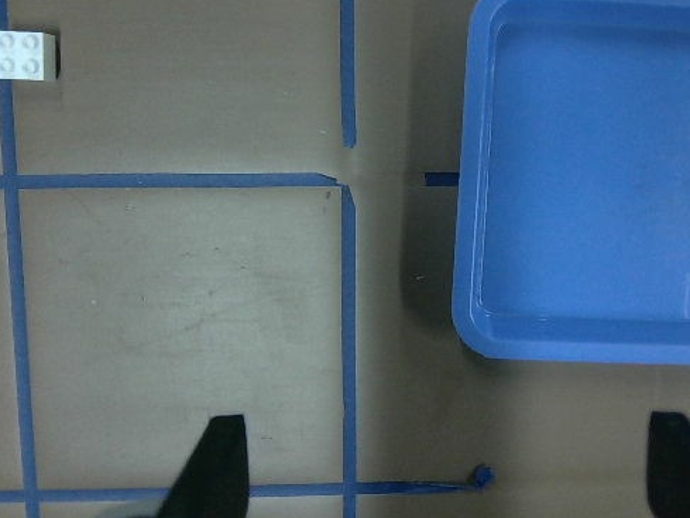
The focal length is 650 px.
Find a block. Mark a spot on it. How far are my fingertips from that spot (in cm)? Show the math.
Where the fingertips would meet: pixel (450, 418), depth ~ 16.0 cm
Block: pixel (24, 54), depth ~ 44.7 cm
Ahead = object depth - fingertip depth = 44.7 - 16.0 = 28.7 cm
Right of the fingertips ~ -27.1 cm
Down from the fingertips ~ -14.5 cm
Straight-line distance = sqrt(ahead**2 + right**2 + down**2) = sqrt(28.7**2 + (-27.1)**2 + (-14.5)**2) = 42.1 cm
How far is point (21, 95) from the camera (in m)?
0.464
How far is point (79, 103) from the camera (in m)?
0.466
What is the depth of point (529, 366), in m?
0.502
